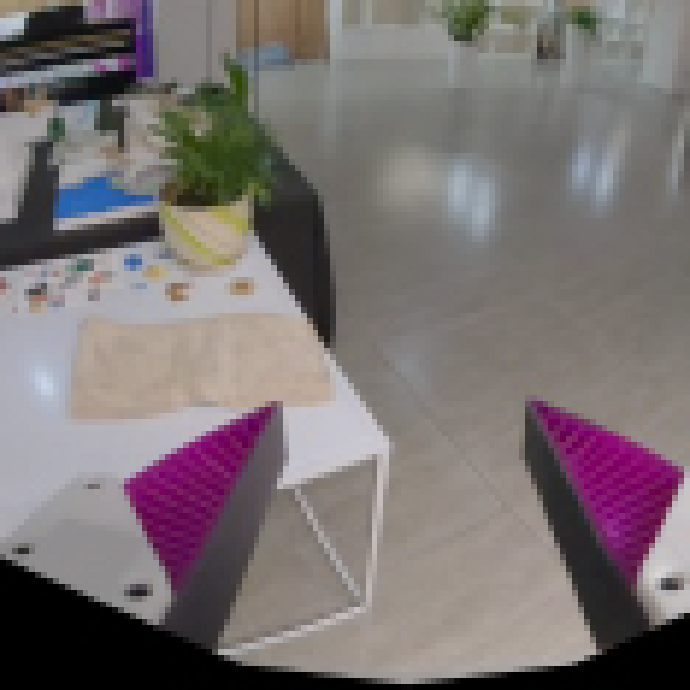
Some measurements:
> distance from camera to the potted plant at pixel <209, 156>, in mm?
The estimated depth of the potted plant at pixel <209, 156> from the camera is 789 millimeters.
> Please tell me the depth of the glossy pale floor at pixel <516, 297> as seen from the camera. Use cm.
The range from the camera to the glossy pale floor at pixel <516, 297> is 230.1 centimeters.
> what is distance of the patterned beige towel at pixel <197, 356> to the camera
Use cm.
The depth of the patterned beige towel at pixel <197, 356> is 74.1 centimeters.
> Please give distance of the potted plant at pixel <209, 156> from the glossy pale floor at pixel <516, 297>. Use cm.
The Euclidean distance from the potted plant at pixel <209, 156> to the glossy pale floor at pixel <516, 297> measures 182.5 centimeters.
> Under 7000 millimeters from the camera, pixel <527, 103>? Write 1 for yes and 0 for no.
1
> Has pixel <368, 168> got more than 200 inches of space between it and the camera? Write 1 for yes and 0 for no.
0
